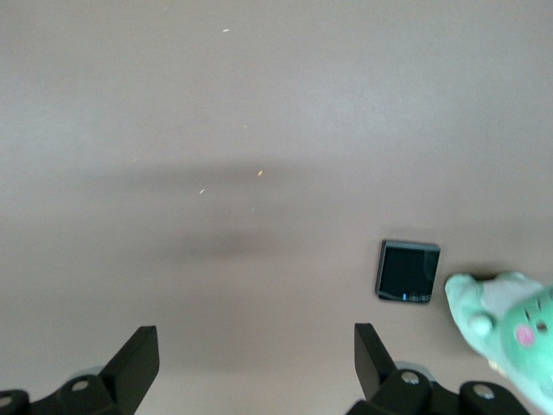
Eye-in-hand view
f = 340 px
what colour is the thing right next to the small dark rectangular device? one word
green
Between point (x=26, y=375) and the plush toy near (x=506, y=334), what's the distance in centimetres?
67.4 cm
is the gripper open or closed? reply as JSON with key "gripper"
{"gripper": "open"}
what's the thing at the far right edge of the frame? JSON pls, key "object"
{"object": "plush toy"}
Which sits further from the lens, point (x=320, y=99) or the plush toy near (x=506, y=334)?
Point (x=320, y=99)
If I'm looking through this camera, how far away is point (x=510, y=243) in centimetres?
43.2 cm
